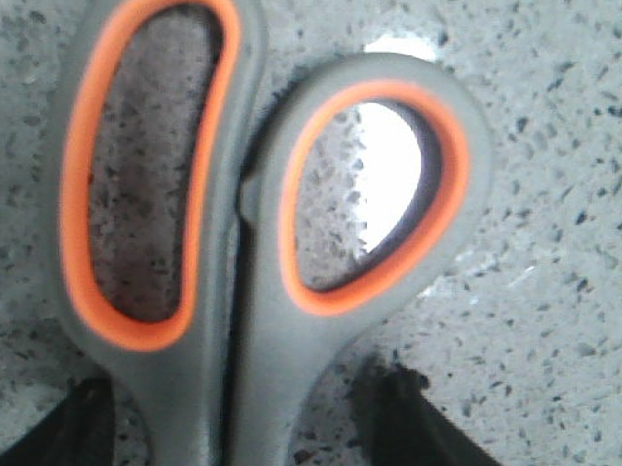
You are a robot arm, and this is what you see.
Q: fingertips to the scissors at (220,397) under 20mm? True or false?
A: true
